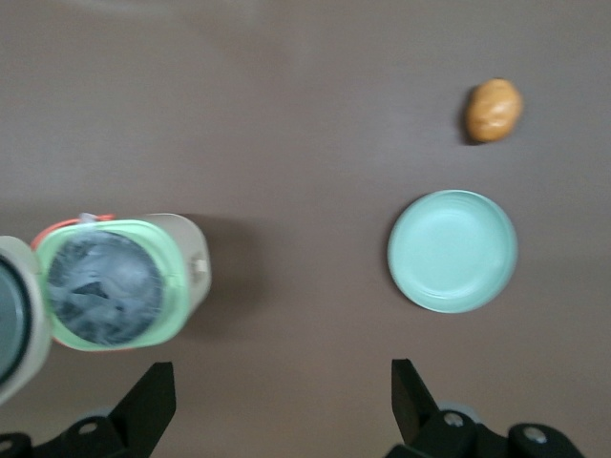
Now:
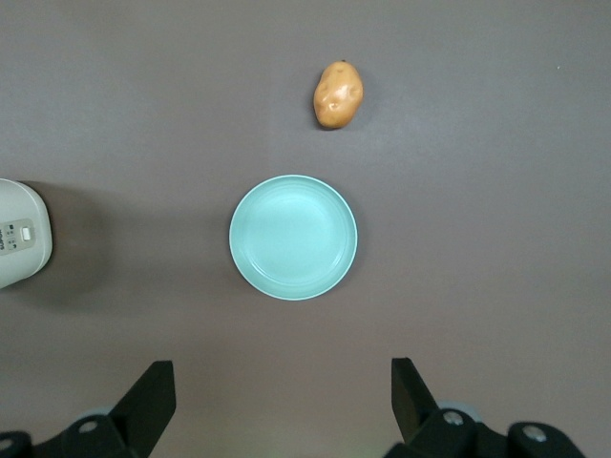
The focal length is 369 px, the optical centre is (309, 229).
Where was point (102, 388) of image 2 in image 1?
[258, 414]
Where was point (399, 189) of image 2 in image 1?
[549, 196]
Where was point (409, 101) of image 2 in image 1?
[556, 111]
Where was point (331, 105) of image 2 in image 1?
[497, 121]
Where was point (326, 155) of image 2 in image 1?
[478, 168]
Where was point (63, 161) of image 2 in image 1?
[220, 193]
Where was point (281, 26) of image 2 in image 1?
[430, 49]
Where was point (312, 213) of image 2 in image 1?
[467, 226]
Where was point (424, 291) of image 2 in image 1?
[576, 295]
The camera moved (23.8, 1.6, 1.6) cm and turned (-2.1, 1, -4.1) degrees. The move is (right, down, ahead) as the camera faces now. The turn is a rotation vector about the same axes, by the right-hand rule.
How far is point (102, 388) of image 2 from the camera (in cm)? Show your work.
In image 1: (258, 414)
Lens distortion: small
With the camera's turn undone = (258, 414) rotated by (2.1, -1, 4.1) degrees = (240, 394)
Parallax in x = 240 - 102 = 138 px
Pixels from centre = 240 - 309 = -69 px
Depth = (focal length * move right - pixels from centre * move ahead) / parallax = (369 * 23.8 - (-69) * 1.6) / 138 = (8782.2 - (-110.4)) / 138 = 8892.6 / 138 = 64.4 cm
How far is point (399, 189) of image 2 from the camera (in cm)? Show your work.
In image 1: (549, 196)
Lens distortion: small
With the camera's turn undone = (549, 196) rotated by (2.1, -1, 4.1) degrees = (543, 200)
Parallax in x = 543 - 399 = 144 px
Pixels from centre = 543 - 309 = 234 px
Depth = (focal length * move right - pixels from centre * move ahead) / parallax = (369 * 23.8 - 234 * 1.6) / 144 = (8782.2 - 374.4) / 144 = 8407.8 / 144 = 58.4 cm
